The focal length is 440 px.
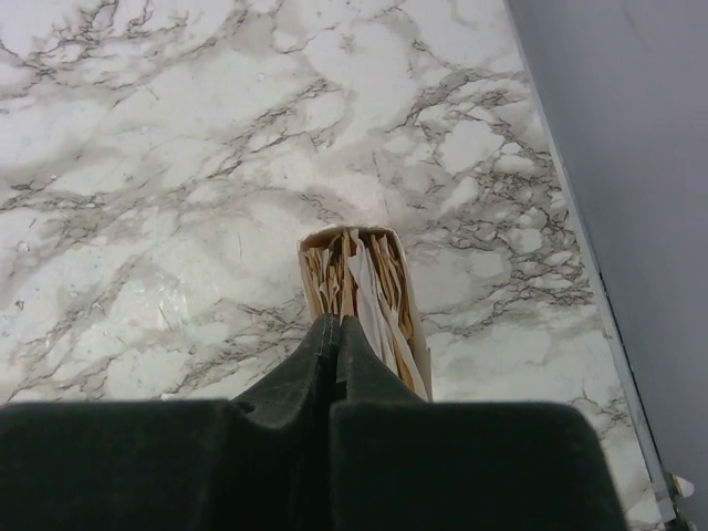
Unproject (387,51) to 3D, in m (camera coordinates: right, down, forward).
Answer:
(0.026, -0.185, 0.367)

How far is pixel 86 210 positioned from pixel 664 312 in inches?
19.04

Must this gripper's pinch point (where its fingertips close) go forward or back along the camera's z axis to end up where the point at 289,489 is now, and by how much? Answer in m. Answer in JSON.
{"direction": "back", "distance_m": 0.093}

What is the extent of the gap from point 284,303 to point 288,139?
13.5 centimetres

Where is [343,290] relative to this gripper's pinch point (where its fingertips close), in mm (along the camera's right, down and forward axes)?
(-1, -8, 74)

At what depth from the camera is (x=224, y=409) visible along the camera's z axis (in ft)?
0.116

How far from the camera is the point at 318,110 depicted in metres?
0.361

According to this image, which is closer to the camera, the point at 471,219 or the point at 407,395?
the point at 407,395

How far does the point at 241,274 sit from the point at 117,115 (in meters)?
0.162

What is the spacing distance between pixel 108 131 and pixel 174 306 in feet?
0.495

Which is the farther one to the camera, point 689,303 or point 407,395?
point 689,303

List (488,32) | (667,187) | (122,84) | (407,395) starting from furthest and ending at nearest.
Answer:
(488,32), (122,84), (667,187), (407,395)

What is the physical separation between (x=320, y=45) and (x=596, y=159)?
25.9cm

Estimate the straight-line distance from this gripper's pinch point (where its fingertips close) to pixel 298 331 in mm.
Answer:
217

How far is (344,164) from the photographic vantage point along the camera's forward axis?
363 millimetres

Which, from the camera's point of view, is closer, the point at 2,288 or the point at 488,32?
the point at 2,288

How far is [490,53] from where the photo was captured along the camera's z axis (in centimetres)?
37.5

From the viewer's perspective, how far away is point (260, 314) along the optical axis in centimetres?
35.6

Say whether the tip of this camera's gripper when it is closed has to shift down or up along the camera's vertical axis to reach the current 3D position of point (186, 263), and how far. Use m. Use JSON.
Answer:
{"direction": "up", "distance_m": 0.023}

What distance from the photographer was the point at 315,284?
236mm

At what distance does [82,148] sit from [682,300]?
1.622ft

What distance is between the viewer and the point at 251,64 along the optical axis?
356mm

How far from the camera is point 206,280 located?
13.86 inches

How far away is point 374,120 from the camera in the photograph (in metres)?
0.366

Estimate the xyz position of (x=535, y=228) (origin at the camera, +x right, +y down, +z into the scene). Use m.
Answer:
(0.156, -0.035, 0.379)

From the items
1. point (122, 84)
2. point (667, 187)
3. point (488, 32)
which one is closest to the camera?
point (667, 187)

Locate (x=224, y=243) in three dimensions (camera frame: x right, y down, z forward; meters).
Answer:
(-0.109, -0.020, 0.354)
